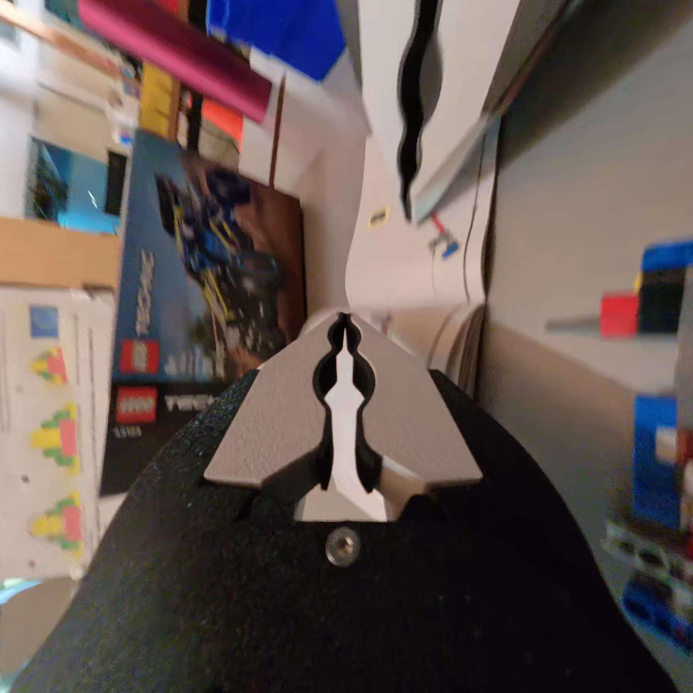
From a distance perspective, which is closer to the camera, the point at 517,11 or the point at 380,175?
the point at 517,11

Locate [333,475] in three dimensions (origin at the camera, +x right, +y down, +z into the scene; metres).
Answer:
(-0.009, 0.091, 0.205)

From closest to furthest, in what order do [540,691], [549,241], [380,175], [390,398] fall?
1. [540,691]
2. [390,398]
3. [549,241]
4. [380,175]

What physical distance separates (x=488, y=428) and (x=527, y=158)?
0.13 metres

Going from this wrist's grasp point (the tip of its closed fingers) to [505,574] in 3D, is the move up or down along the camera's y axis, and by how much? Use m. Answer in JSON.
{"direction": "down", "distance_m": 0.051}

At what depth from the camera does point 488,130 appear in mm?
145

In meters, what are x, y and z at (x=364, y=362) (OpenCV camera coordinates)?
(0.006, 0.005, 0.101)

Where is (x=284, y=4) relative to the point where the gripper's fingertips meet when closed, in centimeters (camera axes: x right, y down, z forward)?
(-4.8, -24.9, 7.2)

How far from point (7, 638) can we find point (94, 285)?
6.312 feet

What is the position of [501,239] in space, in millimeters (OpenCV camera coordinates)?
(73, -51, 138)

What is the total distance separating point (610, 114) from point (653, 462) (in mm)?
124

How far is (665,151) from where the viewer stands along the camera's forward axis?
0.319ft

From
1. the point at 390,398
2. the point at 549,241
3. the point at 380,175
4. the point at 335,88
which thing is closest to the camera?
the point at 390,398

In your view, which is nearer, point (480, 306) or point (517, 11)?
point (517, 11)

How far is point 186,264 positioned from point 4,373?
22.3 cm

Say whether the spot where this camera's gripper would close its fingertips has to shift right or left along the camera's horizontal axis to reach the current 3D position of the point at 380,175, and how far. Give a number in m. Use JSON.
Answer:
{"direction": "right", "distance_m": 0.025}

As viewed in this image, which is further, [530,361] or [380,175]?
[380,175]

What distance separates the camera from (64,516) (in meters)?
0.29

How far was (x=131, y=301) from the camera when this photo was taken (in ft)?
0.63

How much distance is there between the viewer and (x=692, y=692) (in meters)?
0.08

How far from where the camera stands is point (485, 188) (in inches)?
5.52

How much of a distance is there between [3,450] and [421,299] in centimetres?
40.2

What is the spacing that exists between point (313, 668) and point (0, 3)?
25.811ft

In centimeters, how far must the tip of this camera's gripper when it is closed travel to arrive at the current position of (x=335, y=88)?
25.6

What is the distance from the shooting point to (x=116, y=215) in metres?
2.07

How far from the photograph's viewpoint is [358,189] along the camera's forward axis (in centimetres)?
23.0

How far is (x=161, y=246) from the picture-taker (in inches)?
8.24
